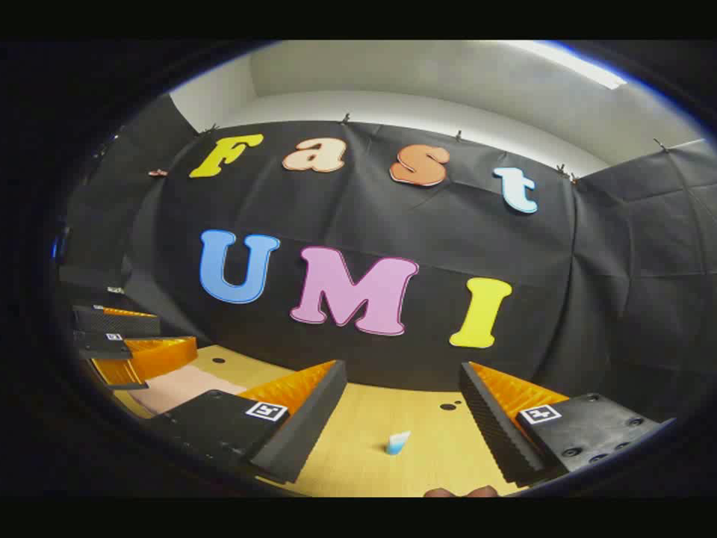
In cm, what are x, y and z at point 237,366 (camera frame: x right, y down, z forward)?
(-54.8, 43.8, 75.5)

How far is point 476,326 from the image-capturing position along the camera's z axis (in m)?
0.655

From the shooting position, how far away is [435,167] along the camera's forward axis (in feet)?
2.294

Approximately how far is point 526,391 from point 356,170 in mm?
790

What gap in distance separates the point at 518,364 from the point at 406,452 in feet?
1.908

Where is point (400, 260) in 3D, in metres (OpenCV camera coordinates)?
(0.127, -0.030, 0.682)

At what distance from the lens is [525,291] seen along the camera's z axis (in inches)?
24.83

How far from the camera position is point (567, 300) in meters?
0.581

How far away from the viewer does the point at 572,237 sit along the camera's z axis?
59.6 cm

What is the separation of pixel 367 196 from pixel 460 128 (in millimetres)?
624

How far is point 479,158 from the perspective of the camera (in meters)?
0.675

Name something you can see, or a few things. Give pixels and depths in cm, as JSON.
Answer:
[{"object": "small tube", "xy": [396, 442], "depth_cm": 34.3}]

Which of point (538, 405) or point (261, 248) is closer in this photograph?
point (538, 405)

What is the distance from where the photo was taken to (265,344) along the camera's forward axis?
750 millimetres

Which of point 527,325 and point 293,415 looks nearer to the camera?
point 293,415

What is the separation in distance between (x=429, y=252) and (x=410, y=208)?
0.173m

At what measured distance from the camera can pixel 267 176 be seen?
0.735 m

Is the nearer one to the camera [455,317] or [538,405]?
[538,405]
